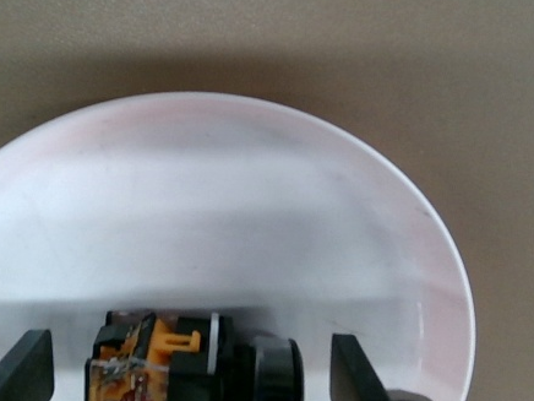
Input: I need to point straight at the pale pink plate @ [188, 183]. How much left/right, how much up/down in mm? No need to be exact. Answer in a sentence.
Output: Translate 2 millimetres left and 58 millimetres up.
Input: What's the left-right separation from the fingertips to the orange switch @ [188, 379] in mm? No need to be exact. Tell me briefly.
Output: Something like 1 millimetre left.
